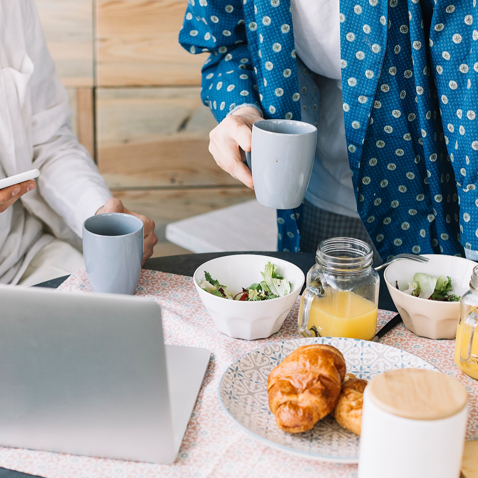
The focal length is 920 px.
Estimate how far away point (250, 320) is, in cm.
106.1
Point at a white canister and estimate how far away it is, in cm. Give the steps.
Location: (413, 425)
Opposite edges: (377, 477), (446, 375)
Size in pixels = sqrt((446 - 377)^2 + (477 - 375)^2) = 123 px
Actual size: about 10.3 cm
Depth = focal length * actual size / size in pixels = 920 * 10.3 / 123 = 77.0 cm
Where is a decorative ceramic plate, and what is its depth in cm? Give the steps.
Location: (327, 430)
Opposite edges: (227, 411), (434, 367)
Size in pixels = sqrt((434 - 227)^2 + (411 - 367)^2) = 212 px
Actual size: about 21.8 cm
Depth = focal length * actual size / size in pixels = 920 * 21.8 / 212 = 94.6 cm
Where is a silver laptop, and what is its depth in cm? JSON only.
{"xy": [5, 362], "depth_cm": 83.5}
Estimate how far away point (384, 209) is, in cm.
145.0
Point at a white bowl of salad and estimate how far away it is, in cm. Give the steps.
Location: (248, 293)
Opposite edges: (196, 291), (299, 293)
Size in pixels = sqrt((299 - 196)^2 + (293 - 291)^2) = 103 px
Actual size: about 12.3 cm
Depth = focal length * actual size / size in pixels = 920 * 12.3 / 103 = 109.9 cm
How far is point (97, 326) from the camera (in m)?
0.80
